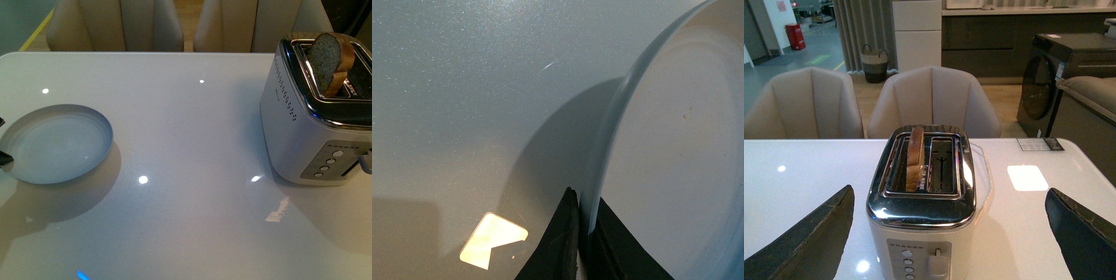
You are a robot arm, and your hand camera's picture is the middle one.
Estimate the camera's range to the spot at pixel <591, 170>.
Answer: approximately 8.4 centimeters
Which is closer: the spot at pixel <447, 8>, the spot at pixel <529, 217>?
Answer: the spot at pixel <447, 8>
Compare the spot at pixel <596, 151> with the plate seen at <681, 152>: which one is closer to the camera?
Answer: the spot at pixel <596, 151>
